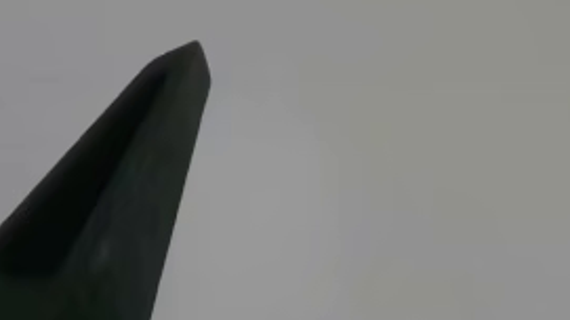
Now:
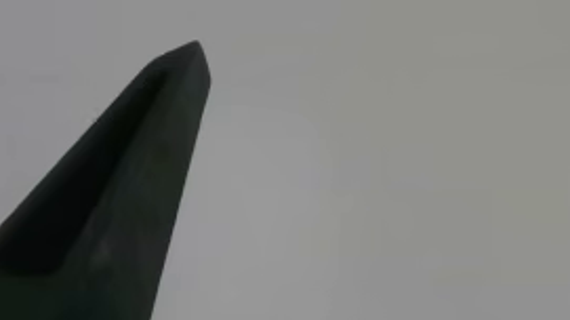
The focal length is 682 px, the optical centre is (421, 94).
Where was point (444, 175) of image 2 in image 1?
[446, 175]
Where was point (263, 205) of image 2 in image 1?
[264, 205]
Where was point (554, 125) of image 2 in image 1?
[556, 124]
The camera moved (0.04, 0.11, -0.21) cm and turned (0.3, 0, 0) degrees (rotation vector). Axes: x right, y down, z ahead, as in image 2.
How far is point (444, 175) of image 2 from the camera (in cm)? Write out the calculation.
Same point in image 1: (446, 175)
Lens distortion: small
Without the rotation = (446, 175) rotated by (-0.3, 0, 0) degrees = (446, 179)
Disparity in y = 179 - 175 = 4 px, too small to triangulate
Depth ≈ 28.3 cm
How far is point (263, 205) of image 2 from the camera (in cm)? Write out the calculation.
Same point in image 1: (264, 205)
Lens distortion: small
Without the rotation = (264, 205) rotated by (-0.3, 0, 0) degrees = (264, 209)
Disparity in y = 209 - 205 = 4 px, too small to triangulate
Depth ≈ 27.2 cm
